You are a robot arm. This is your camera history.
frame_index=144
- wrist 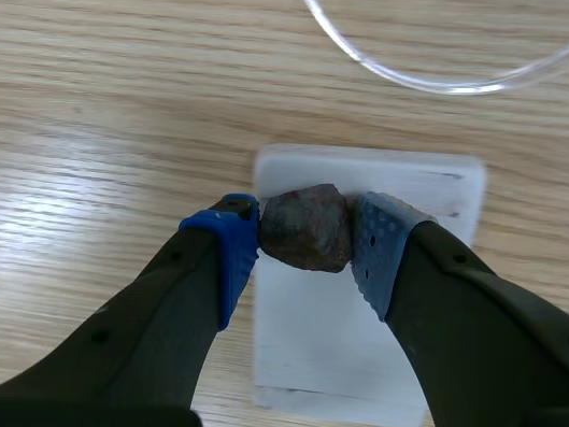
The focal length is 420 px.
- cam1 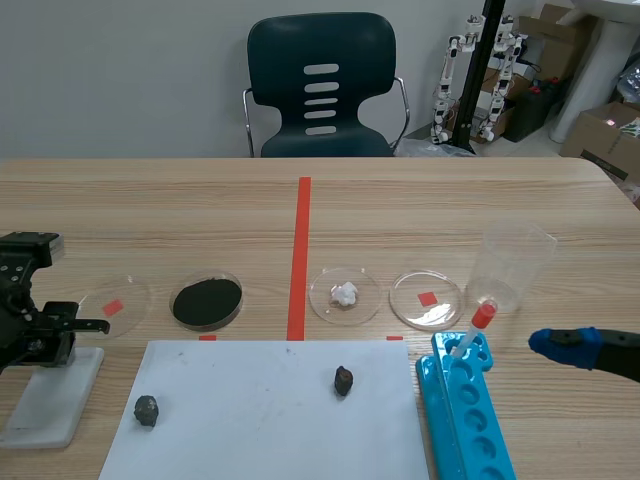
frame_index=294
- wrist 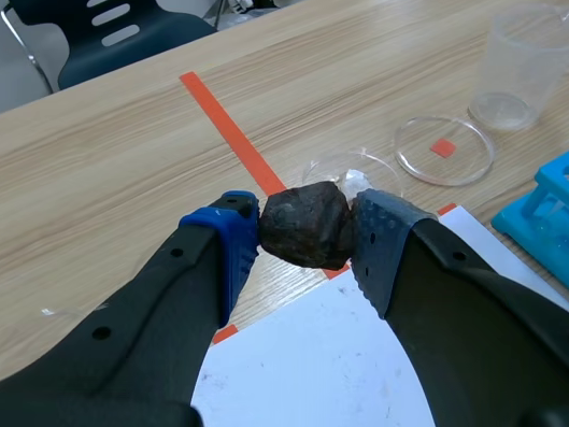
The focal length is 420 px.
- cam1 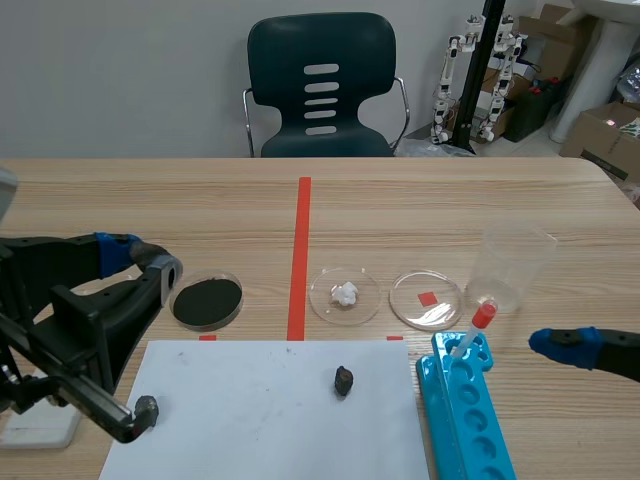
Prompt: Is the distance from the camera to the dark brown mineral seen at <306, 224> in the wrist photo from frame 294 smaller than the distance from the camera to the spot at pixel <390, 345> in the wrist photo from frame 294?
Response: Yes

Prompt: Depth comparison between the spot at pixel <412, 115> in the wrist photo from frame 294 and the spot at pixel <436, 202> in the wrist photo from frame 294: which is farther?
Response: The spot at pixel <412, 115> in the wrist photo from frame 294 sits farther back.

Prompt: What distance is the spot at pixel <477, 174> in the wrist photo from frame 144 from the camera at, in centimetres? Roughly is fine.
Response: Roughly 11 centimetres.

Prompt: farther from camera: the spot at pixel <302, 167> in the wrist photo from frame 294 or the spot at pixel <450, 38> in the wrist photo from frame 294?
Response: That would be the spot at pixel <450, 38> in the wrist photo from frame 294.

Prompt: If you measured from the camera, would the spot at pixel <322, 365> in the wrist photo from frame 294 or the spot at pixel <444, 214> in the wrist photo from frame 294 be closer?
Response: The spot at pixel <322, 365> in the wrist photo from frame 294, I think.

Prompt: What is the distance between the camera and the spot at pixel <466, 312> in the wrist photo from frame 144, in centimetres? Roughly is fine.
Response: It's 9 centimetres away.

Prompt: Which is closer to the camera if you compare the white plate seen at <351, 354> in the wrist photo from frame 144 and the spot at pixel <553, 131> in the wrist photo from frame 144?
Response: It's the spot at pixel <553, 131> in the wrist photo from frame 144.

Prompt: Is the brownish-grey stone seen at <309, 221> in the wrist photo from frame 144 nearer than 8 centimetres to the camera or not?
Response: No

